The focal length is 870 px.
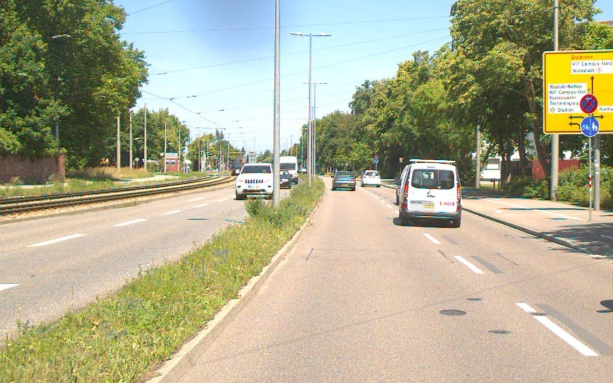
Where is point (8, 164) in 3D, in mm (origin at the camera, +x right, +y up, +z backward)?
(-19801, 1715, -60545)

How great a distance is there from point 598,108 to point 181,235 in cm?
1867

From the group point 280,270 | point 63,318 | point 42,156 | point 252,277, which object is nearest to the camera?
point 63,318

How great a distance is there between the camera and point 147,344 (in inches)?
260

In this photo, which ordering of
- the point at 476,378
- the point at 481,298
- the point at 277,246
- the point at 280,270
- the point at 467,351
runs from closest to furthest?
the point at 476,378 → the point at 467,351 → the point at 481,298 → the point at 280,270 → the point at 277,246

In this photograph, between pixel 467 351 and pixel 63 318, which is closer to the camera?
pixel 467 351

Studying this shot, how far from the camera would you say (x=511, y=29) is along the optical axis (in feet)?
152

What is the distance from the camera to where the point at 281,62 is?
71.6 ft

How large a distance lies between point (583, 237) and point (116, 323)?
46.8ft

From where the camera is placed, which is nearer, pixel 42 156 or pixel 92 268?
pixel 92 268

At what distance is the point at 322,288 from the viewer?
11.1m

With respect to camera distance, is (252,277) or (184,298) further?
(252,277)

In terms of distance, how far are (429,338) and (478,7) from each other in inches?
1742

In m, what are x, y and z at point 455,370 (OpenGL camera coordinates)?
(1.11, -1.28, -6.46)

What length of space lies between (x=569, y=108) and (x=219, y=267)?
2325cm

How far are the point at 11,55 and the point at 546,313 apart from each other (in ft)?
190

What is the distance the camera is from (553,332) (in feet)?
26.5

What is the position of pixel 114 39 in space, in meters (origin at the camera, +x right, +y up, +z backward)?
(-16.22, 12.30, -75.48)

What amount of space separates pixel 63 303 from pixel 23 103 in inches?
2171

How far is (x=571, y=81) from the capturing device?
3179 cm

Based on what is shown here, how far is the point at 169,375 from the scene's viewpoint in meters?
6.03

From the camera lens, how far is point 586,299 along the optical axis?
33.4ft

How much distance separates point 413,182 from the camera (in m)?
24.1
